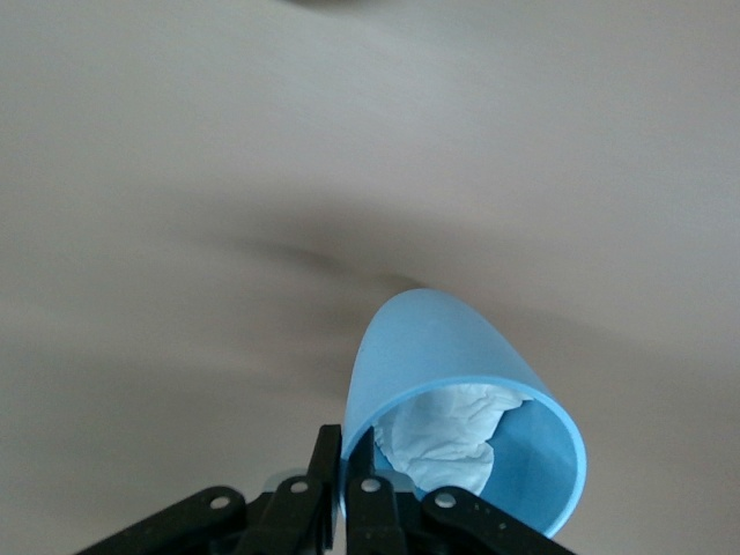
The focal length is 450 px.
Between the spot at pixel (673, 64) and the spot at pixel (646, 430), which is at greater depth? -> The spot at pixel (646, 430)
what is distance of the spot at pixel (236, 333) to the camera
[m] No need to be exact. -> 0.29 m
How far apart, point to point, are the spot at pixel (376, 200) and the spot at pixel (16, 397) (m)? No need to be exact. -> 0.27 m
Estimate the camera's range to the spot at pixel (10, 326). [m] No need to be exact. -> 0.28 m
In this image, which is closer: the spot at pixel (422, 530) or the spot at pixel (16, 397)? -> The spot at pixel (422, 530)
